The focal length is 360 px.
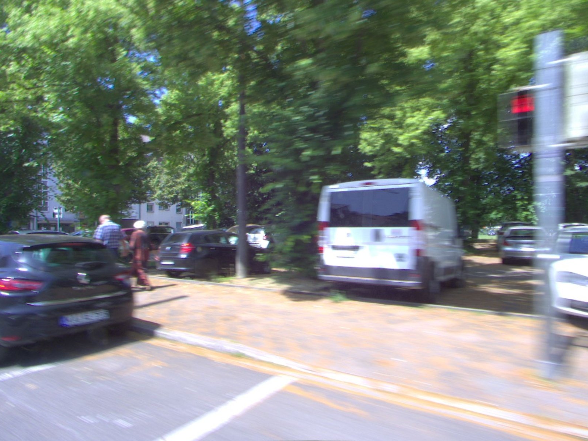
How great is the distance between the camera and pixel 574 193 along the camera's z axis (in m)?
30.8

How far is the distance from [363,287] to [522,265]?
9.35 meters

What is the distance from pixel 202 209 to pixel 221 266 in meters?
16.4

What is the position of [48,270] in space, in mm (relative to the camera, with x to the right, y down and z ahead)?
(-2897, 574, 4395)

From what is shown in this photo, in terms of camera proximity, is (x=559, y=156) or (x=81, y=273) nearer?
(x=559, y=156)

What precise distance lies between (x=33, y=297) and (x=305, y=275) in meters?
5.51

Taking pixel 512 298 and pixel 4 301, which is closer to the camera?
pixel 4 301

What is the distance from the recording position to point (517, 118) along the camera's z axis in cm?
355

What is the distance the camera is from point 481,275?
35.8 feet

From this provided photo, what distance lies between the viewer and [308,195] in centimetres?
876

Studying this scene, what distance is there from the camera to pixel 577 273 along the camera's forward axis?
15.8 feet

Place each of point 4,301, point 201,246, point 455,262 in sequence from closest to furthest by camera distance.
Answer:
point 4,301 < point 455,262 < point 201,246

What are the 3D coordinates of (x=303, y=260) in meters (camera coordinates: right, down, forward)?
(0.24, 0.91, 8.63)

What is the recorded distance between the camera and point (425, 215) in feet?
20.0

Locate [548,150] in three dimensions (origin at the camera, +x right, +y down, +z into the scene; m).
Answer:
(2.45, -0.65, 3.37)

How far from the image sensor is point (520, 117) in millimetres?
3518

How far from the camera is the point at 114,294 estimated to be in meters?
4.89

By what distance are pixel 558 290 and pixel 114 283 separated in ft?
17.0

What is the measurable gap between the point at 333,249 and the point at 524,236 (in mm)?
9627

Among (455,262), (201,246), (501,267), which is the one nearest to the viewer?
(455,262)

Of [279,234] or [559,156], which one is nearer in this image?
[559,156]

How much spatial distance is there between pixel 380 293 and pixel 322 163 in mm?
3180

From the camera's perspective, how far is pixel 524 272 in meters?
11.4
